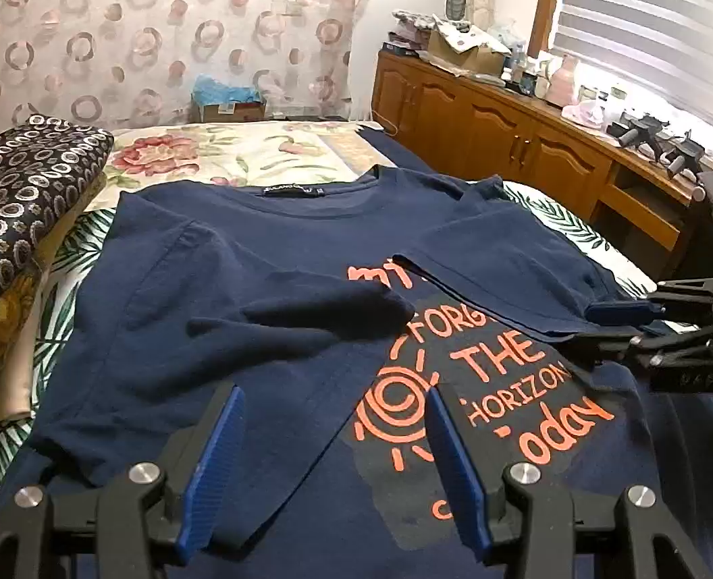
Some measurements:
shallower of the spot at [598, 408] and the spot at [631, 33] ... The spot at [598, 408].
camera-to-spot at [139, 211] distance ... 29.4 cm.
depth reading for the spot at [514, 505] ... 7.0 cm.
